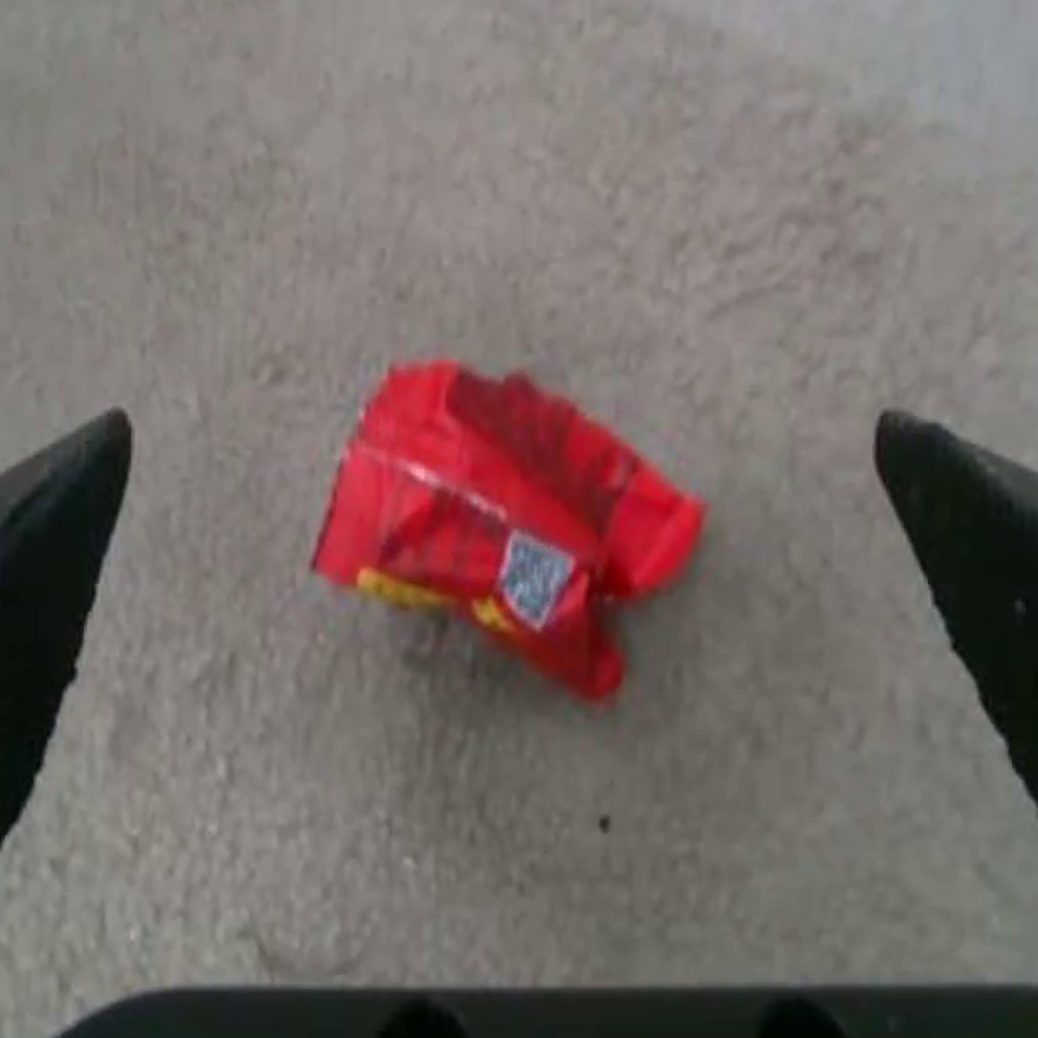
* **the crumpled red snack wrapper at pixel <495, 526> length estimate (inches):** 3
* **the crumpled red snack wrapper at pixel <495, 526> depth estimate (inches):** 7
